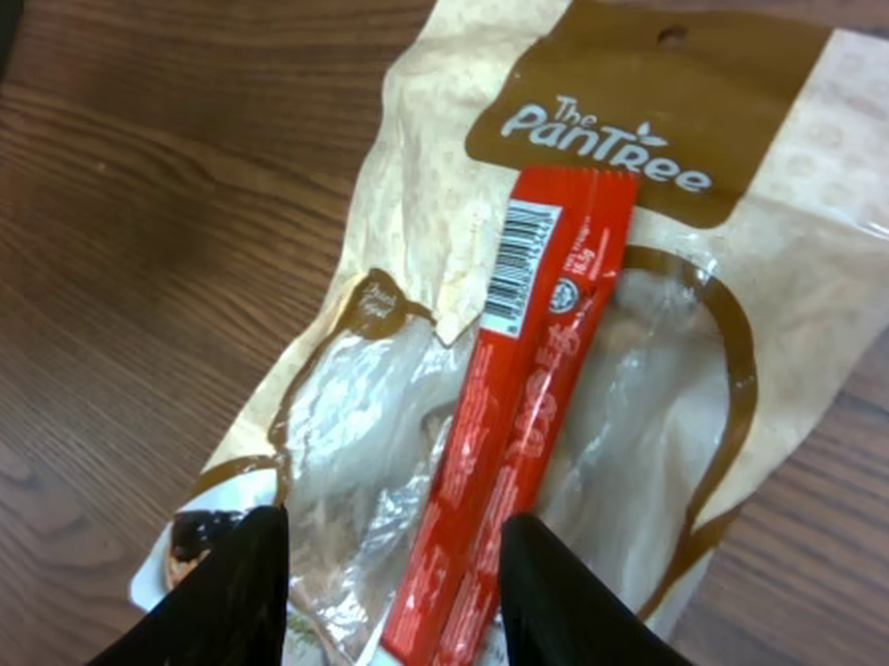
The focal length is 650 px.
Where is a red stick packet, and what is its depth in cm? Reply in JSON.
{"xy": [567, 205], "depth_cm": 14.9}
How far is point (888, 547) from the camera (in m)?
0.140
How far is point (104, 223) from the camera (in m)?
0.280
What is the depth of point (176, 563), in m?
0.194
